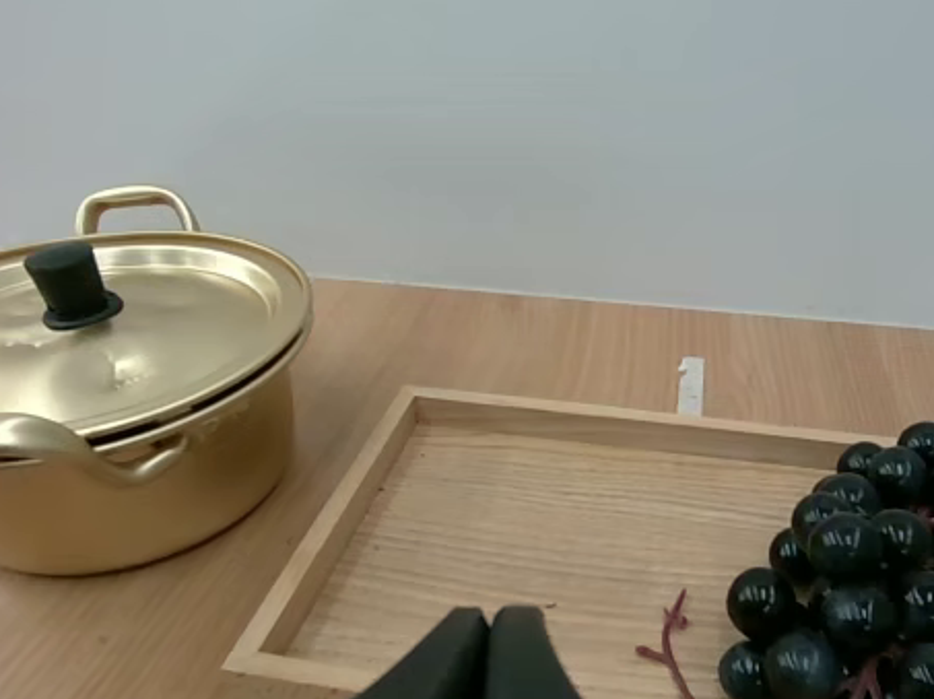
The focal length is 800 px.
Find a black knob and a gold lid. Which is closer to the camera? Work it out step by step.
Black knob: pixel (64, 271), depth ≈ 28.2 cm
Gold lid: pixel (215, 308), depth ≈ 31.5 cm
Depths: 28.2 < 31.5
Closer to the camera: black knob
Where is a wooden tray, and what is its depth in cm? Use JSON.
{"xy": [582, 512], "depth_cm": 31.6}
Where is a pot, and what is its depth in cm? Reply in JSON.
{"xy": [106, 374], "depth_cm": 27.2}
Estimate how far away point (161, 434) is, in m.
0.254
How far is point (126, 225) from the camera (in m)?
0.511
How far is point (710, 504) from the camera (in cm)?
32.2
